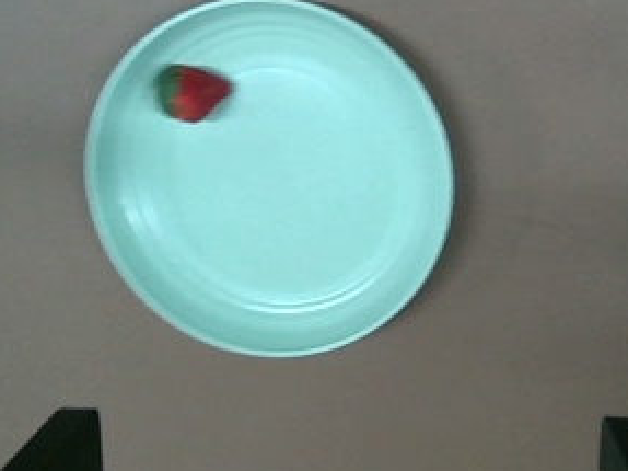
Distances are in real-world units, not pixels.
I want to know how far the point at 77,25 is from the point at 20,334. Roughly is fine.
Around 20 centimetres

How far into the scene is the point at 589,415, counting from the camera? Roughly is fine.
Around 49 centimetres

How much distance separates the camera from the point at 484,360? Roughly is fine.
Around 49 centimetres

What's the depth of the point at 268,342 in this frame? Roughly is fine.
Around 49 centimetres

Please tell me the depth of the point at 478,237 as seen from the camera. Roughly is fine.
Around 47 centimetres

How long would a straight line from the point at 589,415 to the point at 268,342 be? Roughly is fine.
Around 19 centimetres

